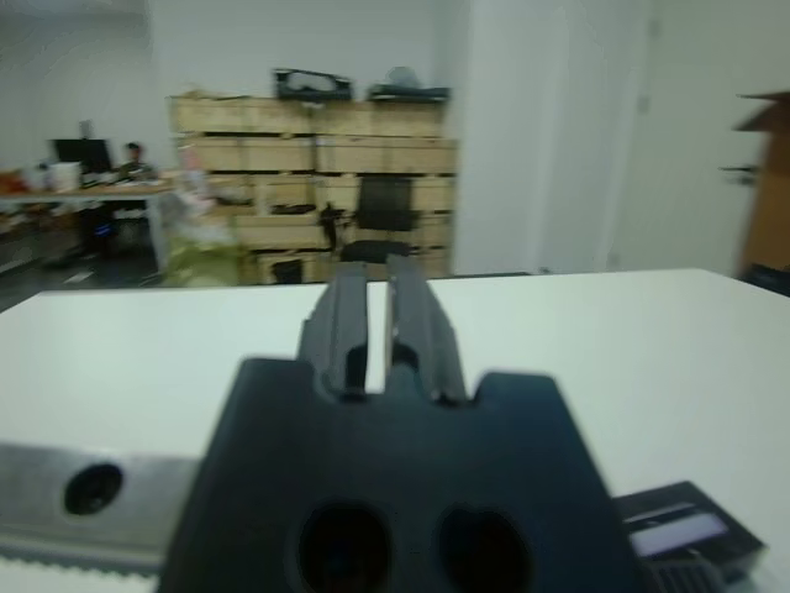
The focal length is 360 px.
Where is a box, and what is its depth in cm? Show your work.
Location: (264, 153)
Edges: (243, 155), (311, 155)
Span in the image = 311 − 243 = 68 px
Physical span ≈ 46.7 cm
Distance = focal length × physical span / span in the image = 360 × 46.7 / 68 = 247.2 cm
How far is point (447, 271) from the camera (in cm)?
269.5
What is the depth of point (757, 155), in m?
1.60
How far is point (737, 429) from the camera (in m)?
0.32
